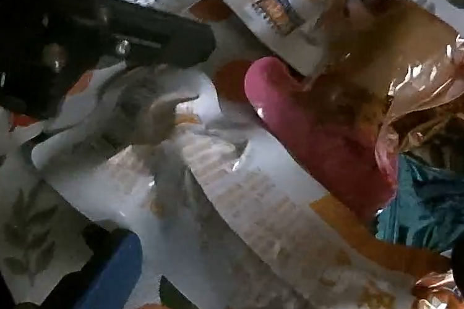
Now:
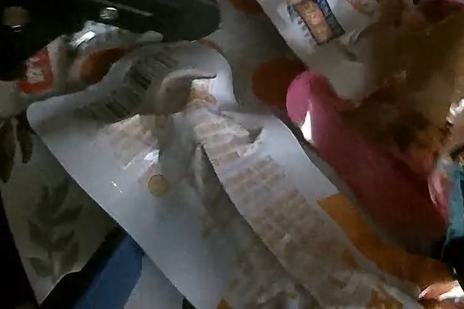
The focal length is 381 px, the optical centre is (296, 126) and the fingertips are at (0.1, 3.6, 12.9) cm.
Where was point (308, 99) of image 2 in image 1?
[262, 87]
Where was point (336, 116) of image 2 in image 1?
[288, 98]
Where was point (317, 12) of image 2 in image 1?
[278, 7]
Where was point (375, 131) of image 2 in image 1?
[327, 112]
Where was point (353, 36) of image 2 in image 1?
[311, 24]
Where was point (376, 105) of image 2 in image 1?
[328, 86]
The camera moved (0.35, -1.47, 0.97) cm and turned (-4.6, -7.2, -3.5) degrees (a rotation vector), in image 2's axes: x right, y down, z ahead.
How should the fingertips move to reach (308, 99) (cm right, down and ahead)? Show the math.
Same point in image 1: (262, 87)
Lens distortion: small
With the camera's turn undone = (262, 87) rotated by (4.6, 7.2, 3.5) degrees = (313, 55)
Disparity in y = 55 - 99 = -44 px
Pixels from centre = 55 - 126 = -71 px
Depth = (focal length × move down - pixels from centre × move ahead) / disparity = (381 × (-1.47) - (-71) × 0.97) / (-44) = (-560.07 - (-68.87)) / (-44) = -491.2 / (-44) = 11.2 cm
Right of the camera = (x - centre x) × depth / focal length = (308 - 296) × 11.2 / 381 = 0.4 cm
Down from the camera = (y - centre y) × depth / focal length = (99 - 126) × 11.2 / 381 = -0.8 cm
Offset = (right, down, depth) - fingertips = (0.4, -0.8, 11.2) - (0.1, 3.6, 12.9) = (0.3, -4.4, -1.7) cm
Between the fingers? no
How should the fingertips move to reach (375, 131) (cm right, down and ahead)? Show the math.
Same point in image 1: (327, 112)
Lens distortion: small
With the camera's turn undone = (327, 112) rotated by (4.6, 7.2, 3.5) degrees = (378, 84)
Disparity in y = 84 - 131 = -47 px
Pixels from centre = 84 - 126 = -42 px
Depth = (focal length × move down - pixels from centre × move ahead) / disparity = (381 × (-1.47) - (-42) × 0.97) / (-47) = (-560.07 - (-40.74)) / (-47) = -519.33 / (-47) = 11.0 cm
Right of the camera = (x - centre x) × depth / focal length = (375 - 296) × 11.0 / 381 = 2.3 cm
Down from the camera = (y - centre y) × depth / focal length = (131 - 126) × 11.0 / 381 = 0.1 cm
Offset = (right, down, depth) - fingertips = (2.3, 0.1, 11.0) - (0.1, 3.6, 12.9) = (2.2, -3.5, -1.9) cm
Between the fingers? no
